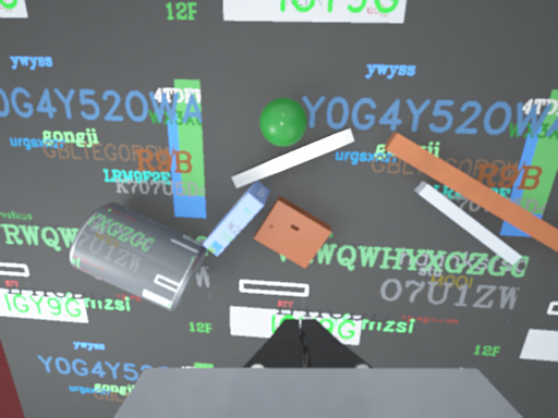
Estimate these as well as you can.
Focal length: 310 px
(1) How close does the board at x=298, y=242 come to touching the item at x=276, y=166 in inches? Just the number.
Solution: 1.1
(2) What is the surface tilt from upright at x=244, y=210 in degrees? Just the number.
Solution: 89
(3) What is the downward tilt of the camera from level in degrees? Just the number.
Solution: 71
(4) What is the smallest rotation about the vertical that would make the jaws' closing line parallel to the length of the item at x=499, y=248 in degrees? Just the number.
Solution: 36
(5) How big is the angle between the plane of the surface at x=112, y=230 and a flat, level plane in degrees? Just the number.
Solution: 51
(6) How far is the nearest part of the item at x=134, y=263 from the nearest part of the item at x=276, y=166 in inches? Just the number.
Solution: 2.7
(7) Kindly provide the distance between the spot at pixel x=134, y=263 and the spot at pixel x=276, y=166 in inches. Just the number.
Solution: 6.3
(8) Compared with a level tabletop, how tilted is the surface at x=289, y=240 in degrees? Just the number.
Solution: 0
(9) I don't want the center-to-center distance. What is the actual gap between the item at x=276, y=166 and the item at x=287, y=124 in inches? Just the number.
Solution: 0.3
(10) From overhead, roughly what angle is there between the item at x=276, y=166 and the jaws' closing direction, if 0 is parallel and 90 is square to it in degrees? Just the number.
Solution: 23
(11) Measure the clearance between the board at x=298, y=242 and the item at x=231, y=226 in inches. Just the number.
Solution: 0.4
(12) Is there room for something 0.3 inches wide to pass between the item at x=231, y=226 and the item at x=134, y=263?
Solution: yes
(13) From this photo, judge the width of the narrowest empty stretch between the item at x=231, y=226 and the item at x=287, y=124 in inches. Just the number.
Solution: 1.7
